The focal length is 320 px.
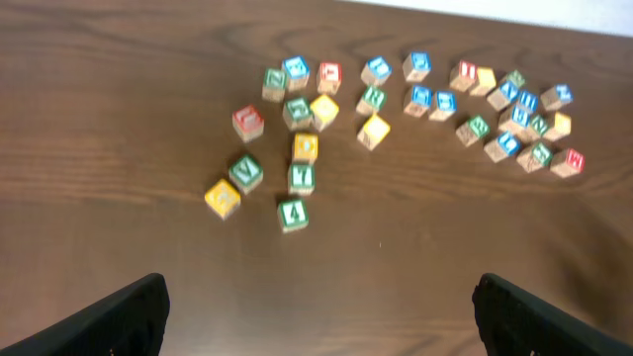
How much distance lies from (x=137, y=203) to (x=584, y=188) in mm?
672

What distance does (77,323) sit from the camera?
0.066 m

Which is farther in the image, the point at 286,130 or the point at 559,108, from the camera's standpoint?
the point at 559,108

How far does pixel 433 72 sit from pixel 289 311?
0.435m

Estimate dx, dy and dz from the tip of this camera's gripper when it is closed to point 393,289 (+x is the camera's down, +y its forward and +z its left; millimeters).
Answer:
(108, 315, -96)

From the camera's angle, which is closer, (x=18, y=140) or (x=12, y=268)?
(x=12, y=268)

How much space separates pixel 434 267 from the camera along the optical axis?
43.1cm

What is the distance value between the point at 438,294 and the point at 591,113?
473mm

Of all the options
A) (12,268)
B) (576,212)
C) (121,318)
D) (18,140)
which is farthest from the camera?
(576,212)

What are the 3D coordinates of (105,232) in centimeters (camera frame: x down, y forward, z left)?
(6.2, 36.0, 24.2)

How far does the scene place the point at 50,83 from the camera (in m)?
0.400

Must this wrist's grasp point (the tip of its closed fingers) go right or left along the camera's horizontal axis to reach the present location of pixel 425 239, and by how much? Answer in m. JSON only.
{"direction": "right", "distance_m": 0.148}

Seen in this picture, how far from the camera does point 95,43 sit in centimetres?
42.9

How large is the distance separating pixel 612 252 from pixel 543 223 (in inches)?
4.98

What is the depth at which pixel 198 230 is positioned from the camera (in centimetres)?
38.2

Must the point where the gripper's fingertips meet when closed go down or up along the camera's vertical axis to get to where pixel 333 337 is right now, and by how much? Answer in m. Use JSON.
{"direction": "down", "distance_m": 0.154}

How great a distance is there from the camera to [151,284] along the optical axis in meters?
0.088

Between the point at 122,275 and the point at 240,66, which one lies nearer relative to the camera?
the point at 122,275

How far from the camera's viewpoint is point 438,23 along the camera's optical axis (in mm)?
577

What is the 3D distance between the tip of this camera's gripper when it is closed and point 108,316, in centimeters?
5.2

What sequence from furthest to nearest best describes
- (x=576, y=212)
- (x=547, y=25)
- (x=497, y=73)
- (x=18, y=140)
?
(x=547, y=25)
(x=497, y=73)
(x=576, y=212)
(x=18, y=140)

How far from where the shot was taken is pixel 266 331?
0.364 meters

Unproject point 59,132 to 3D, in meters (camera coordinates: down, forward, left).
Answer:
(-0.056, 0.384, 0.313)

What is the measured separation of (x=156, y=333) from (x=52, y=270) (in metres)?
0.347

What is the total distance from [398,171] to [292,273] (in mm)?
206

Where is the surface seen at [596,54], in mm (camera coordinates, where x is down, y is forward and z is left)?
(-249, 643, -562)

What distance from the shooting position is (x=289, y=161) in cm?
43.4
